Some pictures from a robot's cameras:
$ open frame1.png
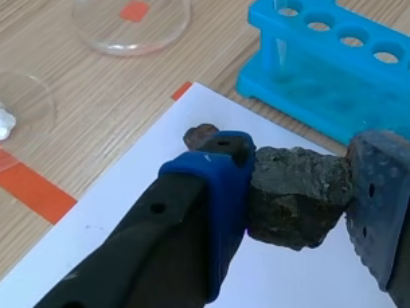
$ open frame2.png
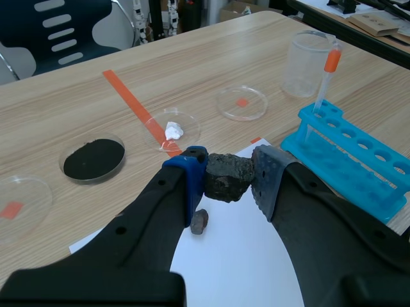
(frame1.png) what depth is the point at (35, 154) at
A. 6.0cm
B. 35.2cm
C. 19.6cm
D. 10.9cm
B. 35.2cm
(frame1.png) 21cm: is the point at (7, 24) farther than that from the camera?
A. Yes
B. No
A. Yes
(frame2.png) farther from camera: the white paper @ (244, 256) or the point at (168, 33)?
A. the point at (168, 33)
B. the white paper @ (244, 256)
A. the point at (168, 33)
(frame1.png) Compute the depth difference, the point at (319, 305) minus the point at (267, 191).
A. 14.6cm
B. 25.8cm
A. 14.6cm
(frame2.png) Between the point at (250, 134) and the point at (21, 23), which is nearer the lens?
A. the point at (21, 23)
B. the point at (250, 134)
B. the point at (250, 134)
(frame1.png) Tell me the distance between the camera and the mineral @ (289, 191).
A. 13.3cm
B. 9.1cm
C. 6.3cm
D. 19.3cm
A. 13.3cm
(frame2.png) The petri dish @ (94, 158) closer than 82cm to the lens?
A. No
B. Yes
B. Yes
